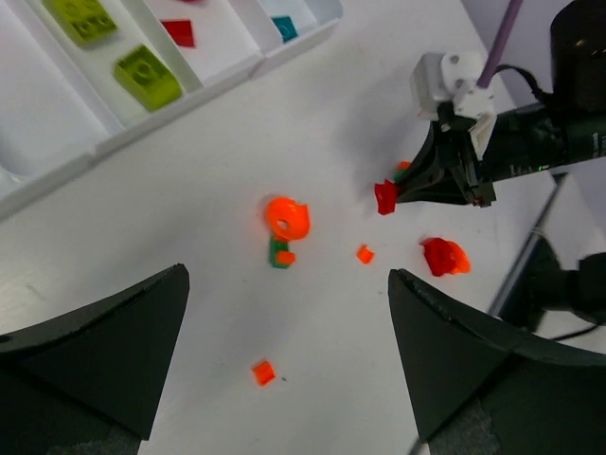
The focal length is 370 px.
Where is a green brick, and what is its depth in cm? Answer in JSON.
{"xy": [139, 71], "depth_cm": 30.4}
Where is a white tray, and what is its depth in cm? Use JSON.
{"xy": [68, 114], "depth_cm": 28.6}
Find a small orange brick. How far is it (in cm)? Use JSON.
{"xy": [263, 373], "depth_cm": 33.8}
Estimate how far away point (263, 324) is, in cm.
35.1
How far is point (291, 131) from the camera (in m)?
0.40
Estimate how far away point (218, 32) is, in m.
0.36
